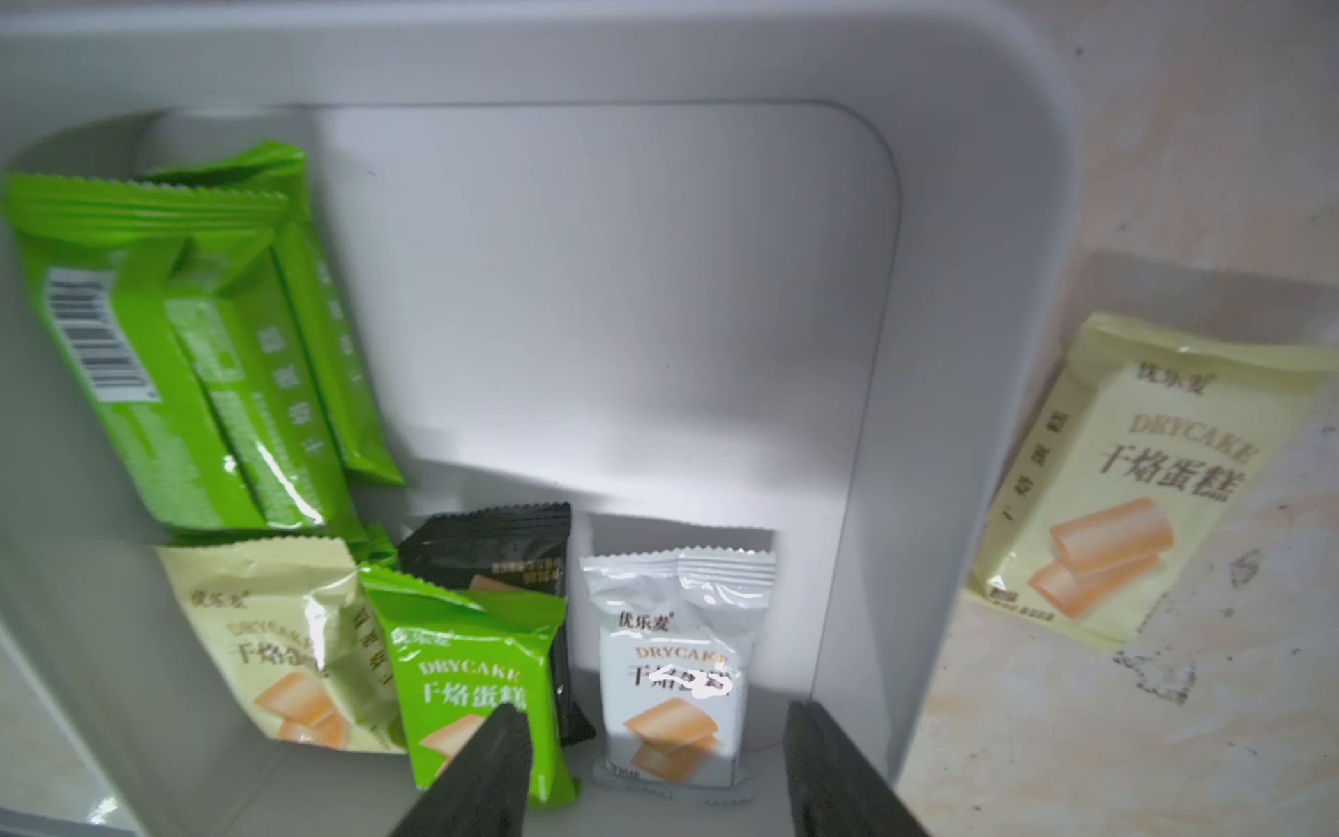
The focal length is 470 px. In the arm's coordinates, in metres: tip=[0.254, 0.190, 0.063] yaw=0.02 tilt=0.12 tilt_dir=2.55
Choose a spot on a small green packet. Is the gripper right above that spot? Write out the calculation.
Small green packet: at (471, 653)
Spot straight below the gripper: (677, 569)
Error right in the picture: about -0.049 m
Error up in the picture: about -0.009 m
Picture right, in the arm's axes = (cos(yaw), sin(yaw)) = (cos(0.02), sin(0.02)) = (1.000, 0.020)
Picture up, in the arm's axes = (-sin(yaw), cos(yaw)) = (-0.020, 1.000)
Move = error right * picture right + error up * picture up = -0.049 * (1.000, 0.020) + (-0.009) * (-0.020, 1.000) = (-0.049, -0.010) m
Target = tip + move = (0.254, 0.190) + (-0.049, -0.010) = (0.205, 0.180) m
Length of the move = sqrt((-0.049)^2 + (-0.010)^2) = 0.050 m
Lined up (within 0.02 m)? 0.050 >= 0.02, so no
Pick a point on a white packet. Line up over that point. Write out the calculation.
White packet: at (674, 653)
Spot straight below the gripper: (677, 569)
Error right in the picture: about 0.000 m
Error up in the picture: about -0.023 m
Picture right, in the arm's axes = (cos(yaw), sin(yaw)) = (cos(0.02), sin(0.02)) = (1.000, 0.020)
Picture up, in the arm's axes = (-sin(yaw), cos(yaw)) = (-0.020, 1.000)
Move = error right * picture right + error up * picture up = 0.000 * (1.000, 0.020) + (-0.023) * (-0.020, 1.000) = (0.000, -0.023) m
Target = tip + move = (0.254, 0.190) + (0.000, -0.023) = (0.254, 0.167) m
Length of the move = sqrt(0.000^2 + (-0.023)^2) = 0.023 m
Lined up before moving (within 0.02 m)? 0.023 >= 0.02, so no
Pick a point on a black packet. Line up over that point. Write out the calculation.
Black packet: at (492, 543)
Spot straight below the gripper: (677, 569)
Error right in the picture: about -0.053 m
Error up in the picture: about 0.006 m
Picture right, in the arm's axes = (cos(yaw), sin(yaw)) = (cos(0.02), sin(0.02)) = (1.000, 0.020)
Picture up, in the arm's axes = (-sin(yaw), cos(yaw)) = (-0.020, 1.000)
Move = error right * picture right + error up * picture up = -0.053 * (1.000, 0.020) + 0.006 * (-0.020, 1.000) = (-0.053, 0.005) m
Target = tip + move = (0.254, 0.190) + (-0.053, 0.005) = (0.201, 0.195) m
Length of the move = sqrt((-0.053)^2 + 0.005^2) = 0.053 m
Lined up before moving (within 0.02 m)? 0.053 >= 0.02, so no
